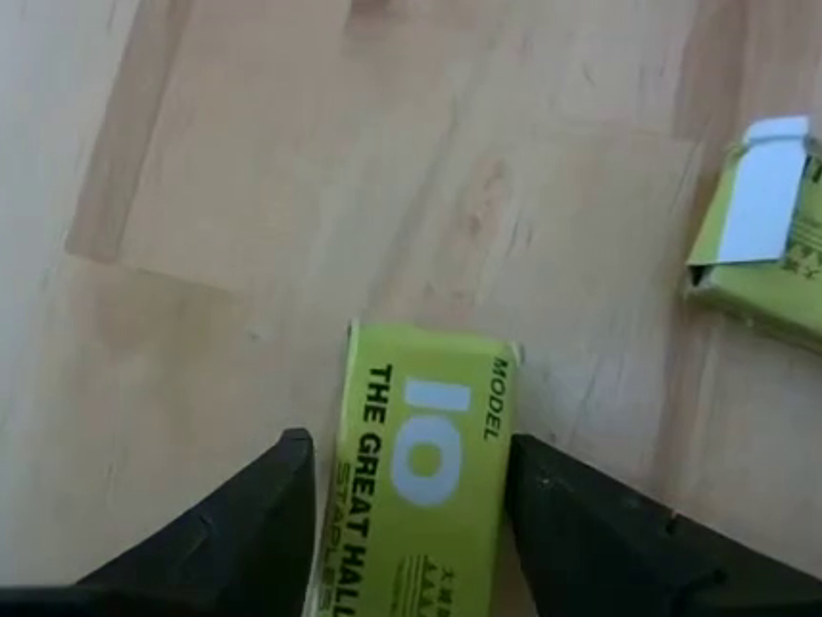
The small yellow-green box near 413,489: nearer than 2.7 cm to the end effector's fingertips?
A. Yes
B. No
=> A
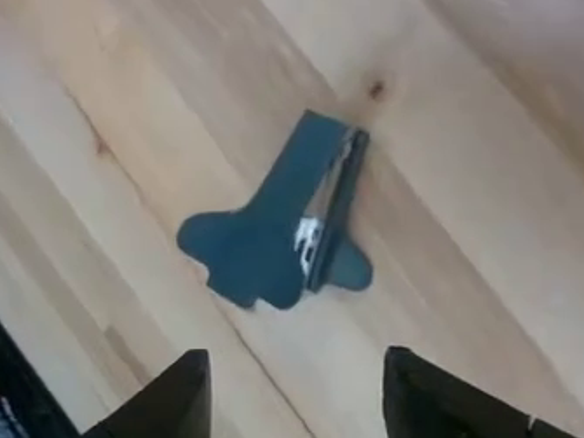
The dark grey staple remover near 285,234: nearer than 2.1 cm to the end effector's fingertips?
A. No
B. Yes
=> A
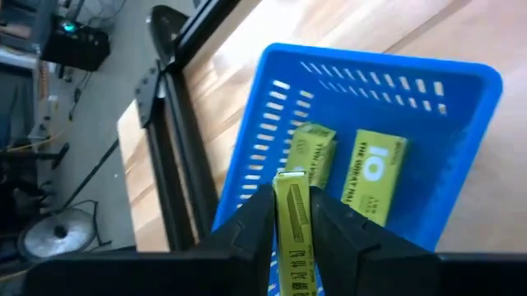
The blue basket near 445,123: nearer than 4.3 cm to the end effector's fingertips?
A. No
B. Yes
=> A
